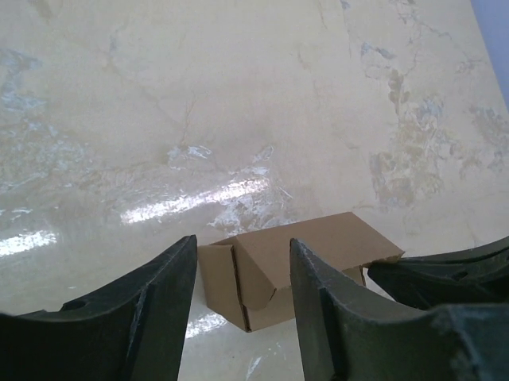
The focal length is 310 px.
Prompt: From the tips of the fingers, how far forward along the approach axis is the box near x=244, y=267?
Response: 2.0 cm

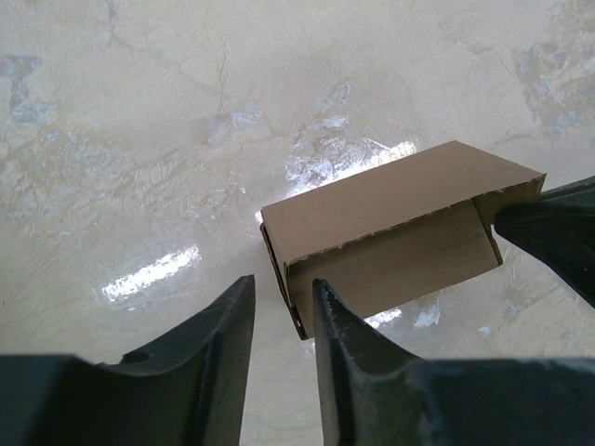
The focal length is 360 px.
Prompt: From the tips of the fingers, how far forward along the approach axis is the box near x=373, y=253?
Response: 2.9 cm

